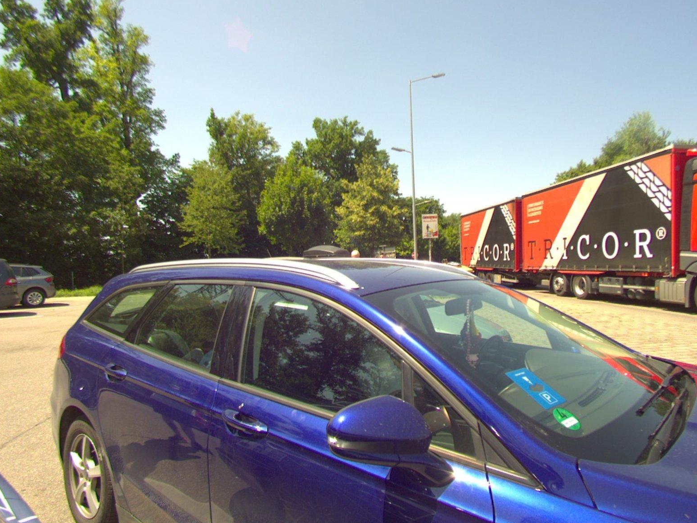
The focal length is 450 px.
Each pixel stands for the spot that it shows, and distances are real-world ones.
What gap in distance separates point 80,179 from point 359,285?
2778 cm

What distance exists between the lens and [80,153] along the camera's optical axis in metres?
26.0

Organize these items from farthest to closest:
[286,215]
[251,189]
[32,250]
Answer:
[251,189], [286,215], [32,250]

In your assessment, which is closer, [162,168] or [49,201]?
[49,201]

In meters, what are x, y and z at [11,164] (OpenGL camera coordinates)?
(-18.09, 5.03, -23.84)

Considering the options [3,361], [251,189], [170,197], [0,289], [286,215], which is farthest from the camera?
[251,189]

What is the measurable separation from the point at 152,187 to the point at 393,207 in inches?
1043

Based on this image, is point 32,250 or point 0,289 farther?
point 32,250

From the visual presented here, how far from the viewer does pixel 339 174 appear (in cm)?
7090

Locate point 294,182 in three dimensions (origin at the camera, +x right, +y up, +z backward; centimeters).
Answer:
(-434, 615, -3571)

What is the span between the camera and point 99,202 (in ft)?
87.0

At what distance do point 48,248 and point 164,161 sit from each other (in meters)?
18.0

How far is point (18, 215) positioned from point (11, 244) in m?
2.35

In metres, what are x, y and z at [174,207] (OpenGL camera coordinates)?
(-14.60, 4.36, -37.24)

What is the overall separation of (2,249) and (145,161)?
540 inches

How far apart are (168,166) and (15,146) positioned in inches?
633

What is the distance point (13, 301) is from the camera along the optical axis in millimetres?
13288

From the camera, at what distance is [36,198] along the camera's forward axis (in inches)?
1039

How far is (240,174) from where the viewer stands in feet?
144

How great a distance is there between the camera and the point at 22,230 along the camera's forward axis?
24437 mm

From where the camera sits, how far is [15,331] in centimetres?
1023

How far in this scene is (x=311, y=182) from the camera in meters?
36.5

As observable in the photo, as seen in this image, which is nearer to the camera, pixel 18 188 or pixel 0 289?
pixel 0 289
